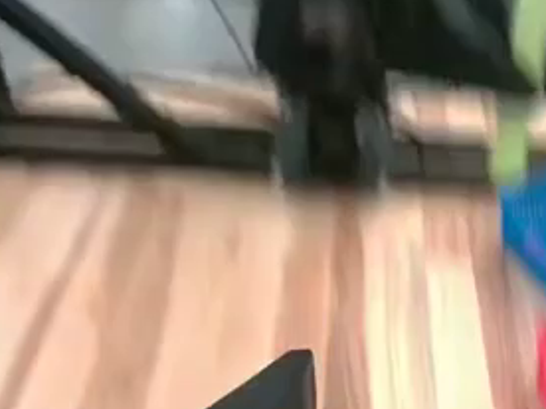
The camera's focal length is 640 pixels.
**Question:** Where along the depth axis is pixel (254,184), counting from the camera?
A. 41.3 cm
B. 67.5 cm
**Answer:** B. 67.5 cm

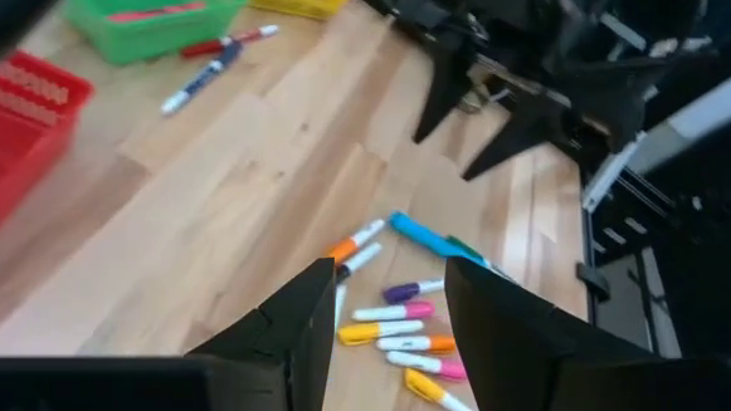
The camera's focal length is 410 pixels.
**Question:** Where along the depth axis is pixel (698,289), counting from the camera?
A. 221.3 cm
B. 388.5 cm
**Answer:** A. 221.3 cm

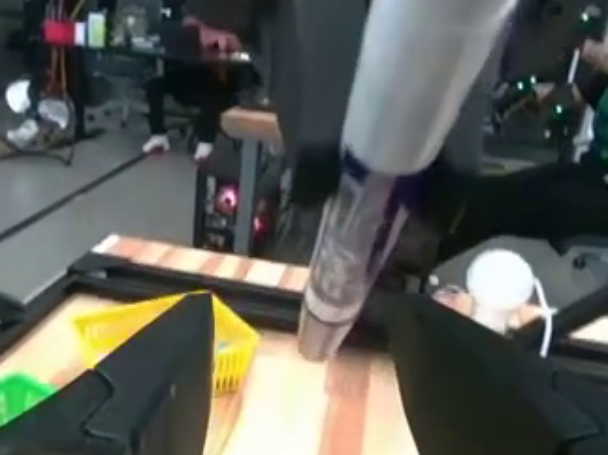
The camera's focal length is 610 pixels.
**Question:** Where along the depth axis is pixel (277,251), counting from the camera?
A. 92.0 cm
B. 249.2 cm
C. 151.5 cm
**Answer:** B. 249.2 cm

